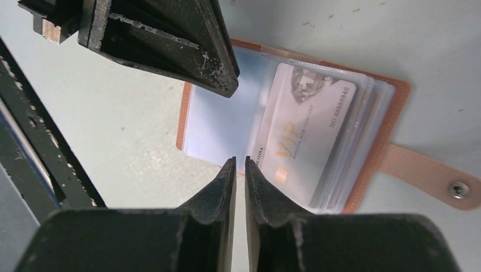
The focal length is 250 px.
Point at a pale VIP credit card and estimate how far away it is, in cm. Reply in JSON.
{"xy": [309, 100], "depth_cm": 15.5}
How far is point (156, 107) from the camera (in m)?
0.227
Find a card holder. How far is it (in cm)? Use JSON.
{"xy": [444, 182], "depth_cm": 16.0}
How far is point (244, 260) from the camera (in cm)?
23.5
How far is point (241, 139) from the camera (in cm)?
19.5
